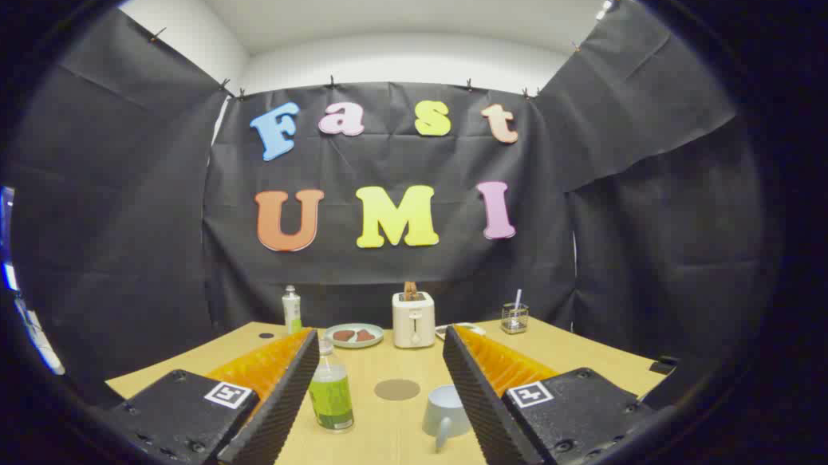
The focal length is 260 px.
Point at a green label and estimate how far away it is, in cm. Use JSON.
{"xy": [331, 388], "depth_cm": 25.2}
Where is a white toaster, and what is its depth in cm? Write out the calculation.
Pixel: (413, 320)
Edges: (392, 320), (434, 318)
Size in the image = sqrt((434 - 392)^2 + (320 - 318)^2) = 42 px
Real size ≈ 12.0 cm
Depth = focal length * real size / size in the image = 260 * 12.0 / 42 = 74.3 cm
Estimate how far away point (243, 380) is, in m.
0.075
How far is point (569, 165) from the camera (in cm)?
102.7
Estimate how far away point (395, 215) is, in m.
1.073
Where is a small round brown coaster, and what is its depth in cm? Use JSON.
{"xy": [397, 389], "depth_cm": 42.8}
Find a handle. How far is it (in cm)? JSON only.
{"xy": [446, 414], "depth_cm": 25.0}
